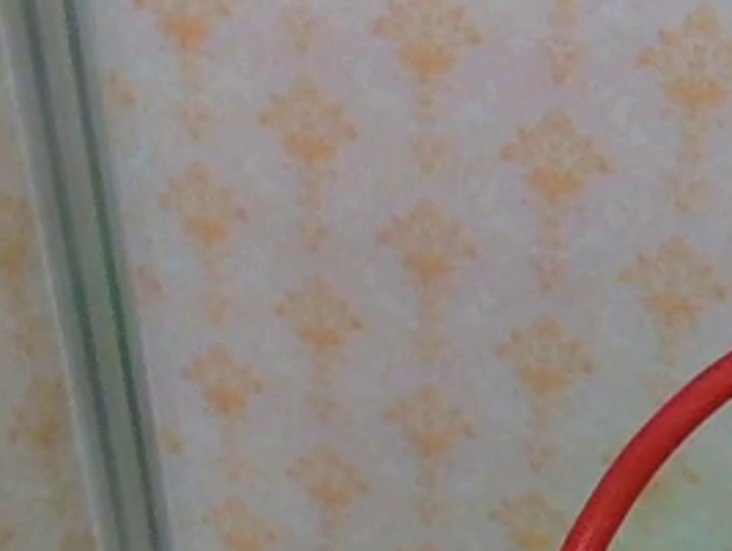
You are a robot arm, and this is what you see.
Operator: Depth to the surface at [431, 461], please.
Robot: about 27.0 inches
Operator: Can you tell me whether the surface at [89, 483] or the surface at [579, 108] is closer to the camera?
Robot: the surface at [579, 108]
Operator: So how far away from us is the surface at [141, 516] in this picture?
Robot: about 31.0 inches
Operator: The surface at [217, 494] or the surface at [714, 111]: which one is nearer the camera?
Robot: the surface at [714, 111]
